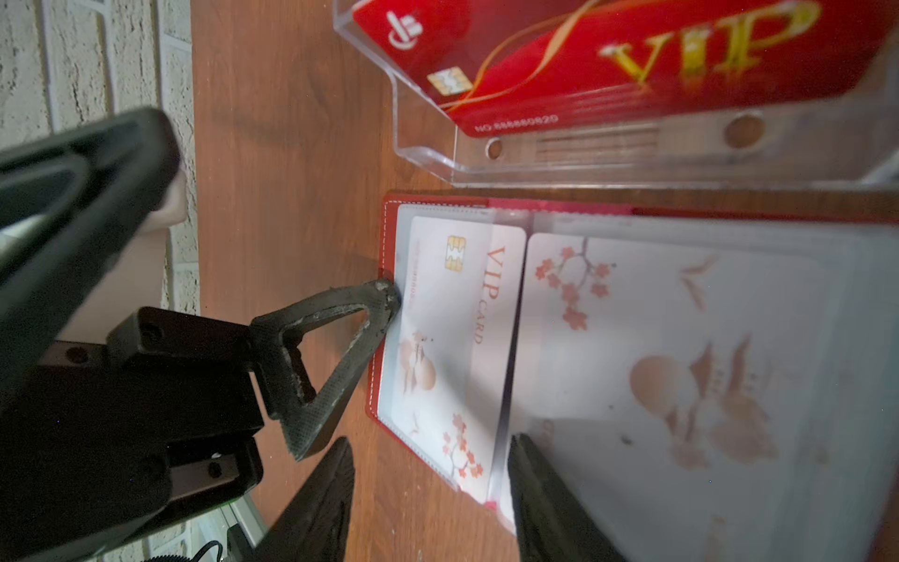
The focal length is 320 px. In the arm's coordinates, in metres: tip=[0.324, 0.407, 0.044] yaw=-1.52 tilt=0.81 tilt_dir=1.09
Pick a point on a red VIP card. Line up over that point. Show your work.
Red VIP card: pixel (535, 65)
Going straight down, the gripper lands at: (471, 421)
Error right in the image: about 0.028 m
Error up in the image: about 0.097 m
Image right, in the arm's axes = (cos(yaw), sin(yaw)) = (cos(-1.52), sin(-1.52)) = (0.051, -0.999)
Image up, in the arm's axes = (-sin(yaw), cos(yaw)) = (0.999, 0.051)
Move = error right * image right + error up * image up = 0.028 * (0.051, -0.999) + 0.097 * (0.999, 0.051) = (0.098, -0.023) m
New position = tip + move = (0.324, 0.407) + (0.098, -0.023) = (0.422, 0.384) m
Distance to move = sqrt(0.098^2 + (-0.023)^2) = 0.101 m
Already lined up (within 0.02 m)? 0.101 >= 0.02, so no
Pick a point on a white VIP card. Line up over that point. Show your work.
White VIP card: pixel (466, 258)
Going straight down, the gripper lands at: (471, 421)
Error right in the image: about -0.004 m
Error up in the image: about 0.053 m
Image right, in the arm's axes = (cos(yaw), sin(yaw)) = (cos(-1.52), sin(-1.52)) = (0.051, -0.999)
Image up, in the arm's axes = (-sin(yaw), cos(yaw)) = (0.999, 0.051)
Move = error right * image right + error up * image up = -0.004 * (0.051, -0.999) + 0.053 * (0.999, 0.051) = (0.053, 0.007) m
New position = tip + move = (0.324, 0.407) + (0.053, 0.007) = (0.377, 0.414) m
Distance to move = sqrt(0.053^2 + 0.007^2) = 0.053 m
Already lined up (within 0.02 m)? 0.053 >= 0.02, so no
